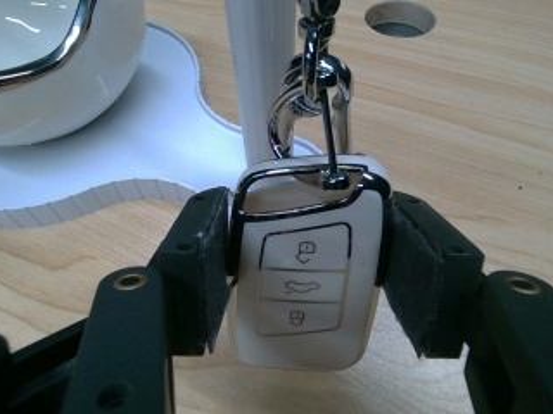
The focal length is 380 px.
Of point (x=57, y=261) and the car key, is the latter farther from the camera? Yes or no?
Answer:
No
